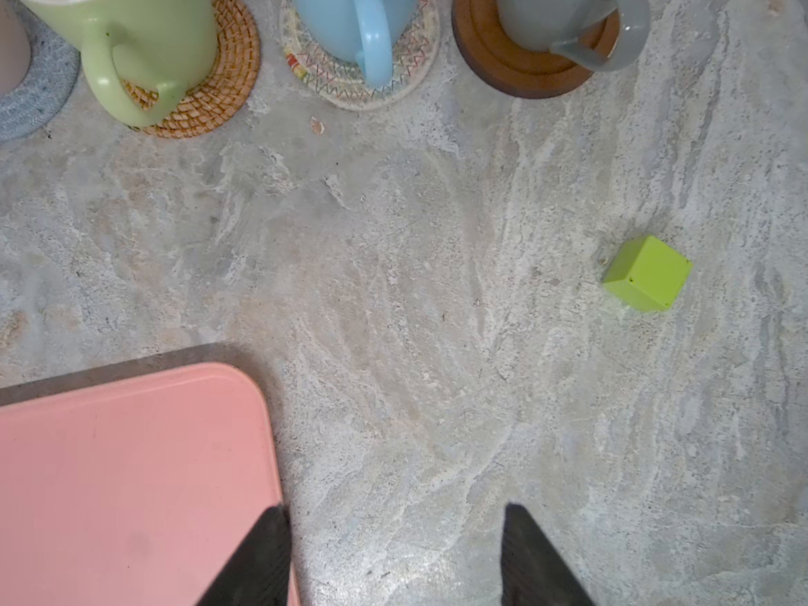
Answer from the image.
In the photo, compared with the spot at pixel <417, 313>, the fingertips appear lower.
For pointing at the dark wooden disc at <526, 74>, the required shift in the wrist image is up.
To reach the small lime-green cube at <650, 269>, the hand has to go right.
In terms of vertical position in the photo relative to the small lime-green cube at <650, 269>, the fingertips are further down.
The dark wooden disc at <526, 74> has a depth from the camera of 29.9 cm.
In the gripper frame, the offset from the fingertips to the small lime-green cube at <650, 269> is 14.8 cm right, 3.5 cm down and 17.5 cm forward.
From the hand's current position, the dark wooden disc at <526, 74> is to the right.
